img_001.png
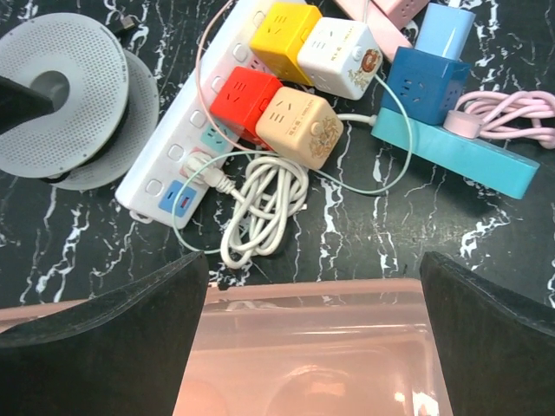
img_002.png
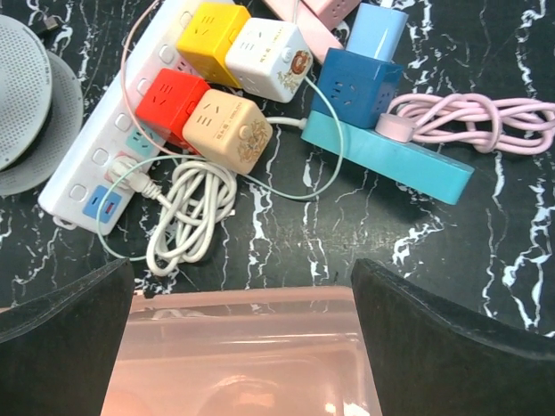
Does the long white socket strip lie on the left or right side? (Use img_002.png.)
left

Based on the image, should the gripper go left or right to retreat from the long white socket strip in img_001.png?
right

